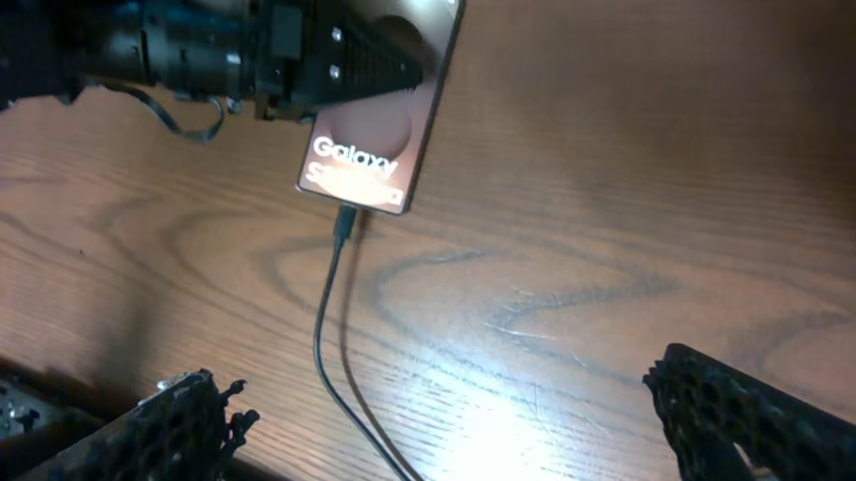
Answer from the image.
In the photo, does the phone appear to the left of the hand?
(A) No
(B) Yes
(B)
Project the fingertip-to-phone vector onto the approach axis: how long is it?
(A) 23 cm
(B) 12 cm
(A)
